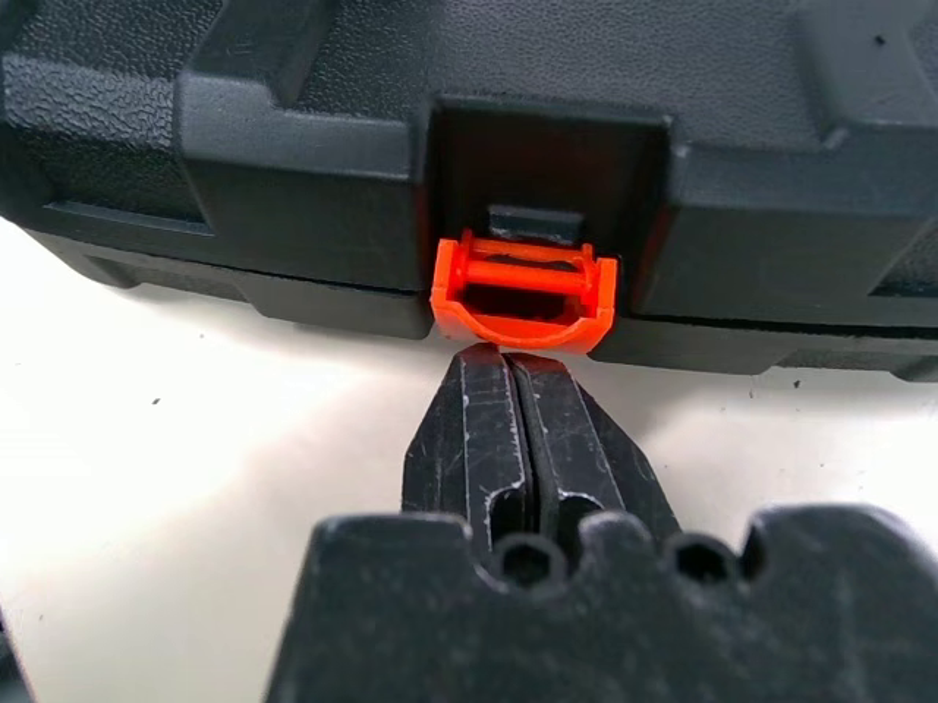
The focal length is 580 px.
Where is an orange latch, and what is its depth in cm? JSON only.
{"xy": [525, 296], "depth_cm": 8.2}
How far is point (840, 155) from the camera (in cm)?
6.9
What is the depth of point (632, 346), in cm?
10.2
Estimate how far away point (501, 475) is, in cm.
6.3
